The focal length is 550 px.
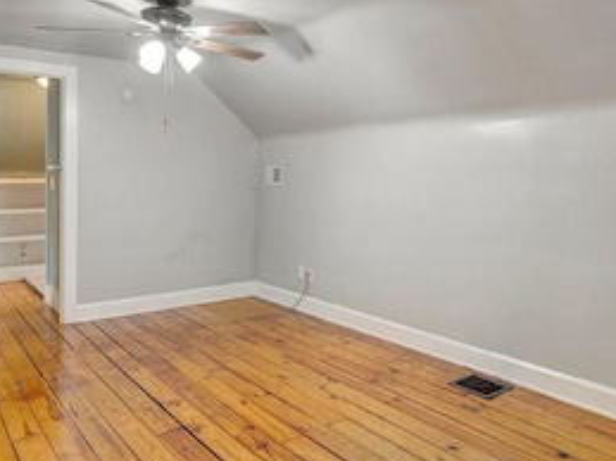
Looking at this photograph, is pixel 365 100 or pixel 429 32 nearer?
pixel 429 32

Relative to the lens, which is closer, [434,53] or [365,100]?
[434,53]

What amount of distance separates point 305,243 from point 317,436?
7.90 ft

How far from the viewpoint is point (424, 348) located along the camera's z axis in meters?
3.94

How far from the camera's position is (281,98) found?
15.0 ft

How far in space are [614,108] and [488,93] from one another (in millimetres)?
723

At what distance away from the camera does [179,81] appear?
16.6ft

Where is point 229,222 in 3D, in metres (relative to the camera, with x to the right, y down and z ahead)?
(-0.70, -0.14, 5.56)

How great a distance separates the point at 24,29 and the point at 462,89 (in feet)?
9.95

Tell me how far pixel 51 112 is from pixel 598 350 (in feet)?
15.8

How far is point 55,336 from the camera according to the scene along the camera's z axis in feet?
15.0

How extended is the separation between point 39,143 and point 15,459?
4826 millimetres

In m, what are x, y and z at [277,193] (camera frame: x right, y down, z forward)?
(-0.24, -0.41, 5.39)

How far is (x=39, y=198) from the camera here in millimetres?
6983

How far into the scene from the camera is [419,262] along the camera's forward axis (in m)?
3.96

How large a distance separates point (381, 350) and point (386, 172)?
51.6 inches

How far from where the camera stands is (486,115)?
3.31 meters

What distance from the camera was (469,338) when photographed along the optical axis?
3.62 m

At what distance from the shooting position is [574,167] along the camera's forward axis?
9.51ft

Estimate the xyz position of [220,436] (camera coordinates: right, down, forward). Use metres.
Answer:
(-0.38, 0.96, 2.88)

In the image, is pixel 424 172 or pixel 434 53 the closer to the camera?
pixel 434 53
